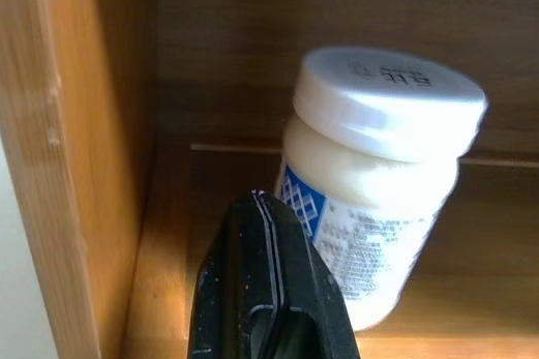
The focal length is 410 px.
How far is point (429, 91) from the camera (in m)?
0.12
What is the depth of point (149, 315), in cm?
15.6
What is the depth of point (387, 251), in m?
0.13
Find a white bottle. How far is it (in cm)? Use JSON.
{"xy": [383, 123], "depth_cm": 11.2}
